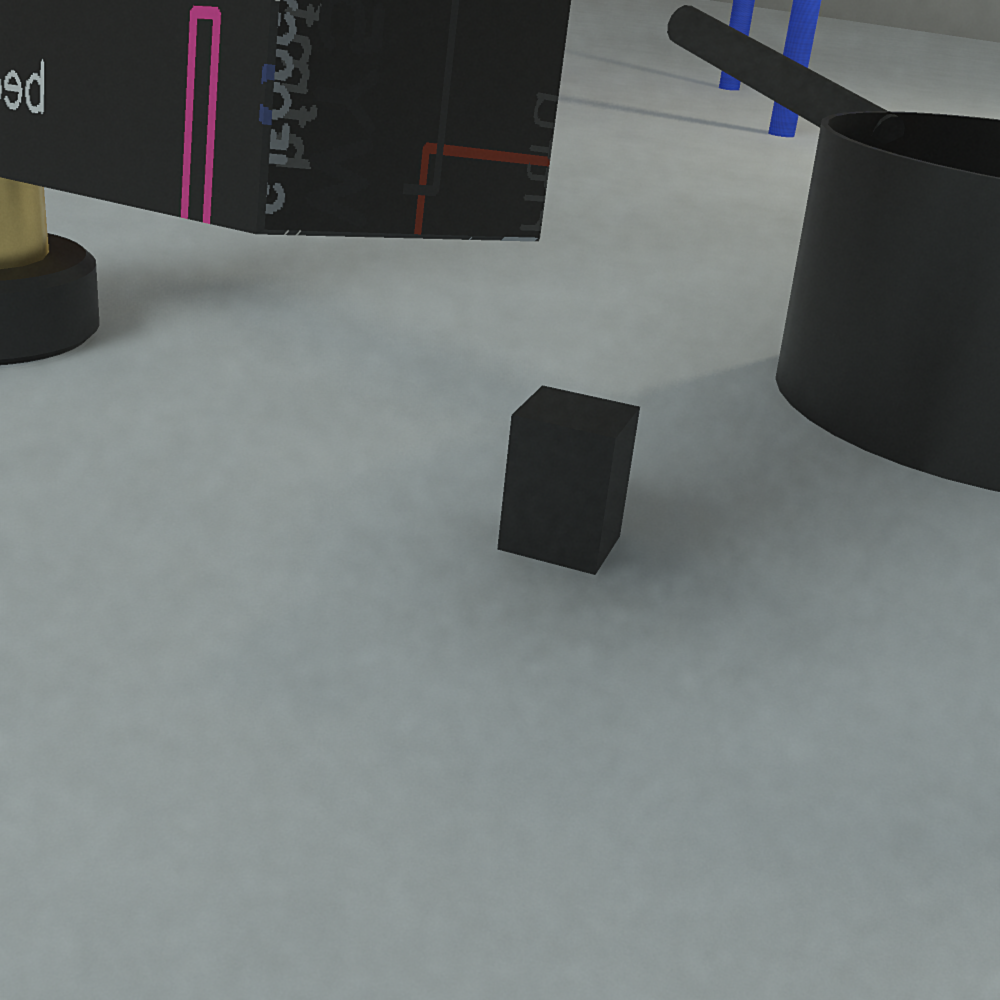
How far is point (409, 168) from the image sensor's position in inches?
7.35

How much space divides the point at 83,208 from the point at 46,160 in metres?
0.56

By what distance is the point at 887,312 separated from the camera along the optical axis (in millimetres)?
463

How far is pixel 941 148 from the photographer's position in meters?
0.59

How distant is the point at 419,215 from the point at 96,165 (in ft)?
0.17

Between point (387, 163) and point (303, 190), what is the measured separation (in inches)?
0.68

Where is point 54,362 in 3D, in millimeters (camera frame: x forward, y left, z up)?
(490, 183, 57)

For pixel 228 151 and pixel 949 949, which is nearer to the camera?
pixel 228 151

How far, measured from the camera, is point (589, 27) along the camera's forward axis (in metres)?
2.34

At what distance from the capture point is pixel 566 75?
1574mm

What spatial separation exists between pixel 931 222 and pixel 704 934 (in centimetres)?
29.9

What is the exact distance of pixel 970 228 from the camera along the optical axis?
0.43m

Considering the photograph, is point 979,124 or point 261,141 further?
point 979,124

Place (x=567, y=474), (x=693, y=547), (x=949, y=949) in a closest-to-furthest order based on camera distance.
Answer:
(x=949, y=949) < (x=567, y=474) < (x=693, y=547)

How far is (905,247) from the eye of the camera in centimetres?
45.0

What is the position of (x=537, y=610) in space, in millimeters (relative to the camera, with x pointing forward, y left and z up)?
(350, -11, -32)

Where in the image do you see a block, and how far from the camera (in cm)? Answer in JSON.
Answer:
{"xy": [567, 478], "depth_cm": 36.2}

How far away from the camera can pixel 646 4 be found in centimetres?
325.3
